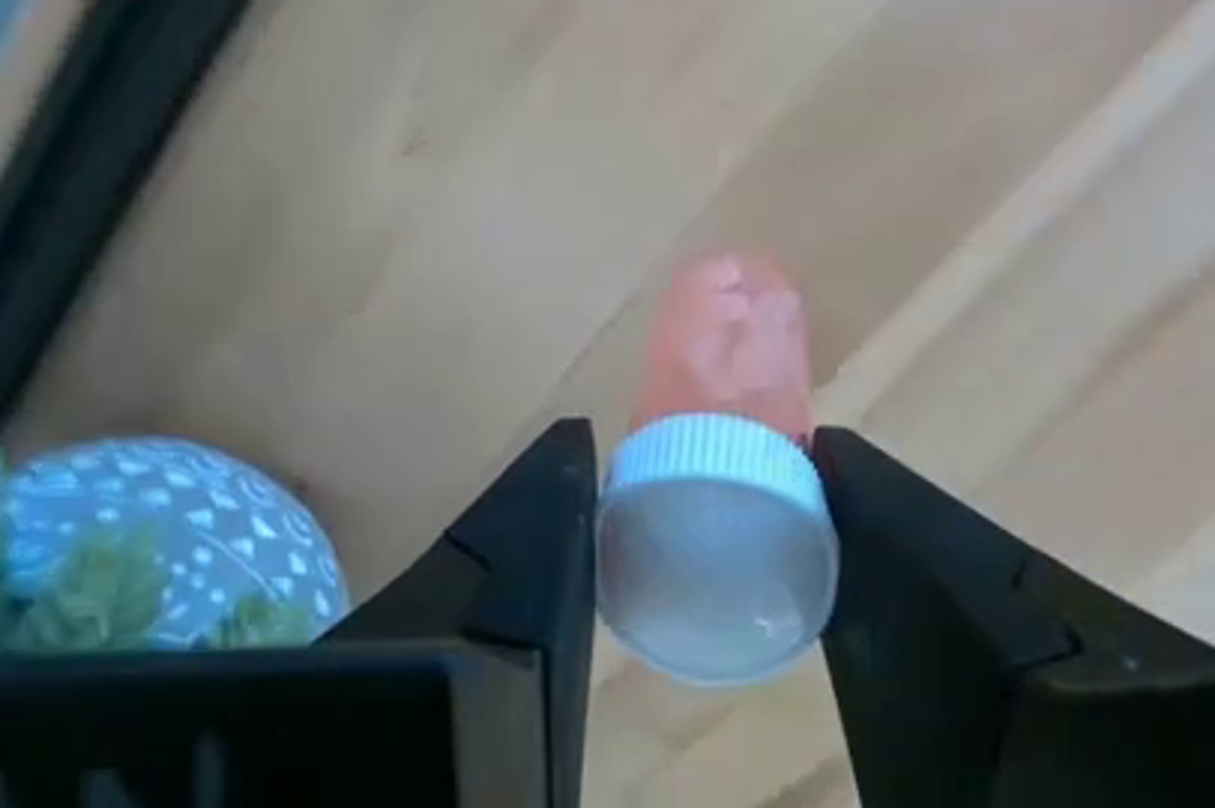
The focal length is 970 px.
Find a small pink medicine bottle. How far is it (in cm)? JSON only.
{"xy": [719, 558], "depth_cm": 8.9}
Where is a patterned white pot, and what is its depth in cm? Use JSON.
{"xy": [160, 486], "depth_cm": 19.5}
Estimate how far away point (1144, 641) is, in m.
0.061
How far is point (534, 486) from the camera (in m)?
0.088
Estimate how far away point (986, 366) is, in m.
0.211
